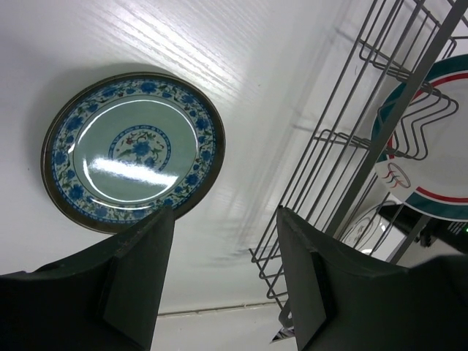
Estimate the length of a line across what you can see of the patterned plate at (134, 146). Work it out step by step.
Real span ≈ 14.6 cm
Opposite edges: (42, 172), (222, 128)
Apparent span = √((222 - 42)² + (172 - 128)²) = 185 px
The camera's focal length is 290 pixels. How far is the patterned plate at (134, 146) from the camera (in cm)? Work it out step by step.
Depth = focal length × real span / apparent span = 290 × 14.6 / 185 = 22.9 cm
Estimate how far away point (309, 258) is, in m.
0.081
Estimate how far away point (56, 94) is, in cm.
19.6
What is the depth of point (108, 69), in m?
0.205
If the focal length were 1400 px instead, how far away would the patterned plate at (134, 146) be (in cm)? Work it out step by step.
Depth = focal length × real span / apparent span = 1400 × 14.6 / 185 = 110.5 cm
